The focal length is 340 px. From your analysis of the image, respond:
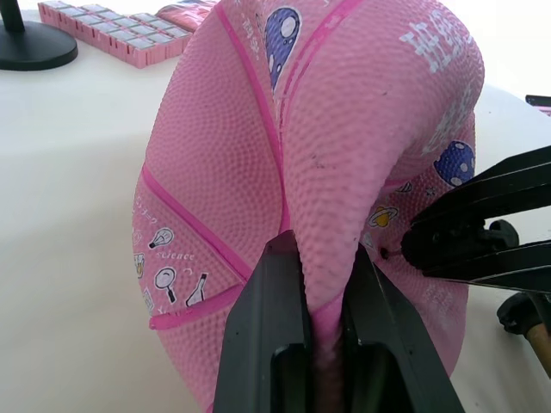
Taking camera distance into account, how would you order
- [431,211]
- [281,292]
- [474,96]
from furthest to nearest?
[431,211], [474,96], [281,292]

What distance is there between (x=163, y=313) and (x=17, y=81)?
1.060 feet

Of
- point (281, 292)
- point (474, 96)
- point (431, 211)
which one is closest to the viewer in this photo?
point (281, 292)

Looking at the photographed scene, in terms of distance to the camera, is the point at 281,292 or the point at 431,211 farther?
the point at 431,211

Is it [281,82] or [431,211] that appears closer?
[281,82]

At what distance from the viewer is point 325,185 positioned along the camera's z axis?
0.204 feet

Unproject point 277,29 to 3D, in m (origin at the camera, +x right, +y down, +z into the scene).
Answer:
(0.001, -0.045, 0.085)

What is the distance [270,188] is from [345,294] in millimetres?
54

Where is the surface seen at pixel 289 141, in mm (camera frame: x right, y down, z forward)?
(3, -13, 70)

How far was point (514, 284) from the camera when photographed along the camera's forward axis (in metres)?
0.107

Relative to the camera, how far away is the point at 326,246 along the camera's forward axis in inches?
2.40

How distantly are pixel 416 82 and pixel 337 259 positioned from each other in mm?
39

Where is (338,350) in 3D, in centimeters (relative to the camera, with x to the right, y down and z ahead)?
(1.2, 2.7, 6.2)

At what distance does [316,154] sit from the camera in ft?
0.213

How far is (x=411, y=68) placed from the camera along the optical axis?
68 mm

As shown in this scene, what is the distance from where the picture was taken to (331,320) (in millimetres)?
62

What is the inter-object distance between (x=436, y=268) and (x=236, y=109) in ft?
0.308

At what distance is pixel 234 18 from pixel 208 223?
7.3 cm

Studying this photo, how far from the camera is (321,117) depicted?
0.217 feet

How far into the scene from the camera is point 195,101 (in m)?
0.125

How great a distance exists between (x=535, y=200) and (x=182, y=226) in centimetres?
12.1

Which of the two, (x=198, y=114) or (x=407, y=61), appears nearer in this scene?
(x=407, y=61)

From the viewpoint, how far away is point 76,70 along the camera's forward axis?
350 millimetres
